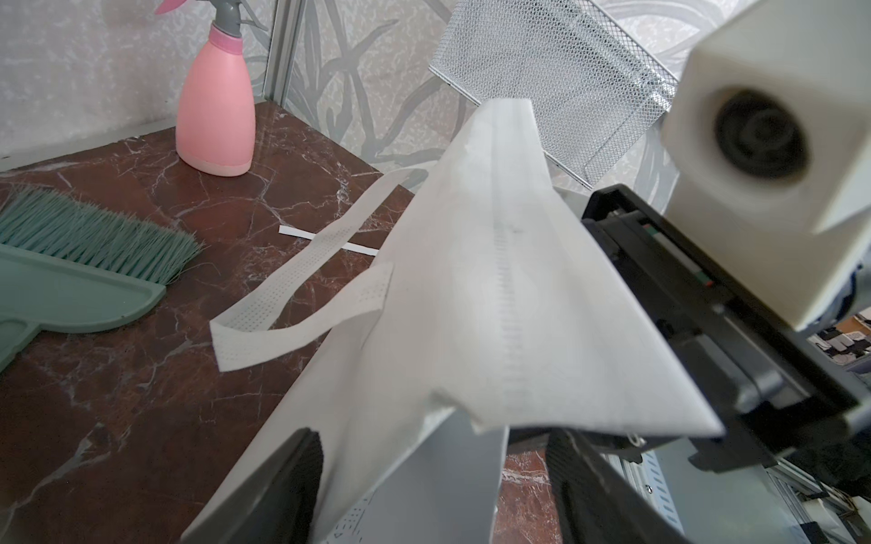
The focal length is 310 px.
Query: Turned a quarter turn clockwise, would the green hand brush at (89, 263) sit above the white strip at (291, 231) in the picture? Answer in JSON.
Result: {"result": "yes"}
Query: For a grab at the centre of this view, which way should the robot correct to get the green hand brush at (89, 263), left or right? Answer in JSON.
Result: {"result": "left"}
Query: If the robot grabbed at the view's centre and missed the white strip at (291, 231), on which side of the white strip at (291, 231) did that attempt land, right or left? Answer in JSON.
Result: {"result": "right"}
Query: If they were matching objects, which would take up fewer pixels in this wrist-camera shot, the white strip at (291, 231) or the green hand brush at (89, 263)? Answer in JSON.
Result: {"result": "the white strip"}
